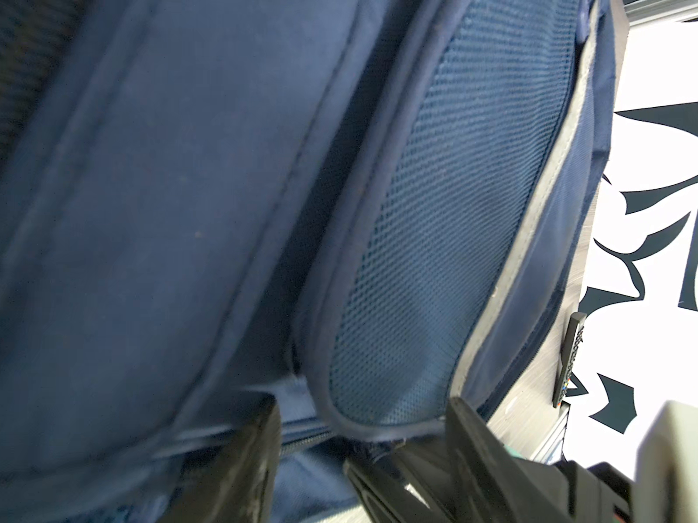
How much space is there between your fingertips and the grey reflective strip at (557, 157)? Answer: About 146 millimeters
